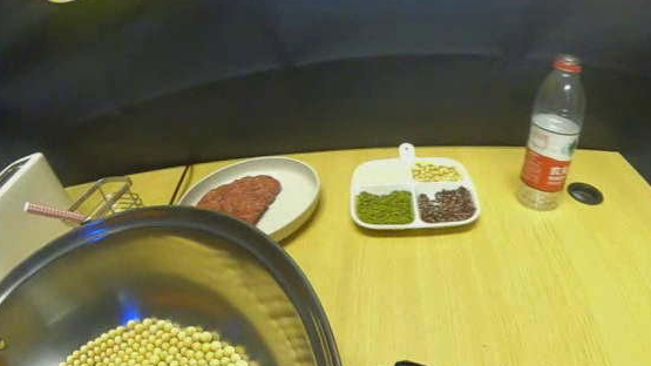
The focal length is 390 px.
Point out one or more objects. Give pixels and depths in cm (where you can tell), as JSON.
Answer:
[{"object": "clear bottle", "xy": [551, 134]}, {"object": "pale wooden tabletop", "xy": [565, 330], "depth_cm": 26.0}, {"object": "small dark bottle cap", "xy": [585, 194], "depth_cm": 43.8}]

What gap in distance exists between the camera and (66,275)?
0.204 metres

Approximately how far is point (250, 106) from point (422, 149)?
0.286 m

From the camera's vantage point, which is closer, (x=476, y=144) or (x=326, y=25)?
(x=326, y=25)

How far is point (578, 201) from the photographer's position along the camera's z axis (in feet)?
1.402

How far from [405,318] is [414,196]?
196 mm

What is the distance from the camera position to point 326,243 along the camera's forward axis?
1.416 ft

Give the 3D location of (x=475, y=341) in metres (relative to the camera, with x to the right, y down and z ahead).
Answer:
(0.128, 0.151, 0.275)

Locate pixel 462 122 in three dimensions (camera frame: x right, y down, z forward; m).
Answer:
(0.209, -0.116, 0.559)

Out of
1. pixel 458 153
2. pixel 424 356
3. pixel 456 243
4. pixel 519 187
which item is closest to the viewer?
pixel 424 356

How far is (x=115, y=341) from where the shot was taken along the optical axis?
7.99 inches

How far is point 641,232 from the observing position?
350mm

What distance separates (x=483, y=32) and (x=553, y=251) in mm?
355

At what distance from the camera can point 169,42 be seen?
0.518m

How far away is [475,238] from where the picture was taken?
1.299ft

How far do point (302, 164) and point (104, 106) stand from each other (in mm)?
397

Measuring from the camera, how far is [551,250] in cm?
35.6

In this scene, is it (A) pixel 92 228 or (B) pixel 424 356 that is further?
(B) pixel 424 356
